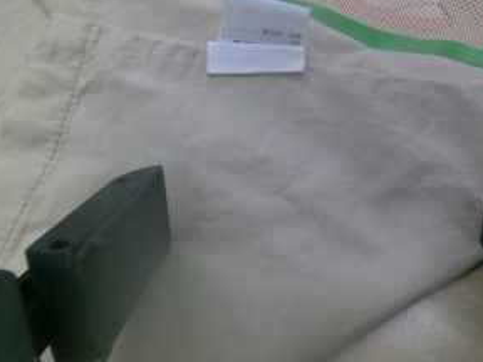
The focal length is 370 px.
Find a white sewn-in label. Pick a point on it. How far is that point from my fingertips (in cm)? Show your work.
Where the fingertips would meet: pixel (321, 181), depth ≈ 11.2 cm
White sewn-in label: pixel (265, 20), depth ≈ 11.4 cm
Forward = object depth − fingertip depth = 11.4 − 11.2 = 0.2 cm
Right of the fingertips ≈ -1.7 cm
Down from the fingertips ≈ -5.0 cm
Total distance = √(forward² + right² + down²) = √(0.2² + (-1.7)² + (-5.0)²) = 5.3 cm
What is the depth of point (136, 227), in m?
0.073
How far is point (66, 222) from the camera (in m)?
0.065
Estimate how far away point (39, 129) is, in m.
0.112
